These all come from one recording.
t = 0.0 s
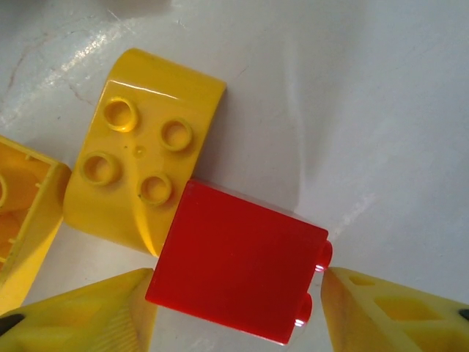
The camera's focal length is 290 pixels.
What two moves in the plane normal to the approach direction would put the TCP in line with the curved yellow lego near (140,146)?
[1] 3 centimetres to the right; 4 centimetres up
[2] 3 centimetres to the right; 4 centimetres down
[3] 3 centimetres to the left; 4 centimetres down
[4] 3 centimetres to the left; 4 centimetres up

[4] 3 centimetres to the left; 4 centimetres up

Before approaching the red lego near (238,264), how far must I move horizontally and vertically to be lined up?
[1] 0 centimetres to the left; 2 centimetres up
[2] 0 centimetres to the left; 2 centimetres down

[1] 0 centimetres to the left; 2 centimetres up

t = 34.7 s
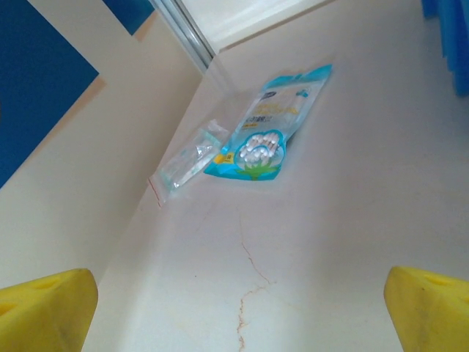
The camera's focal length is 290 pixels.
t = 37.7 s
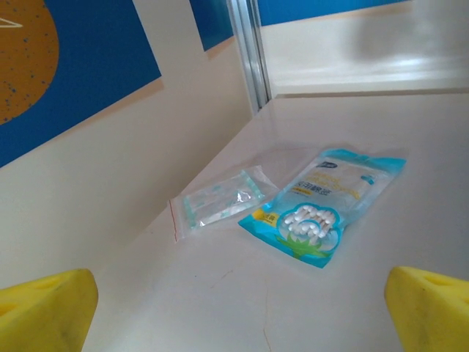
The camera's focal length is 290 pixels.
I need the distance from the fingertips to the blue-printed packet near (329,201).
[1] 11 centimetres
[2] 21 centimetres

[2] 21 centimetres

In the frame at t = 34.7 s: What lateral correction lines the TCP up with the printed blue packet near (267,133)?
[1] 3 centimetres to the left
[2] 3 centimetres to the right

[2] 3 centimetres to the right

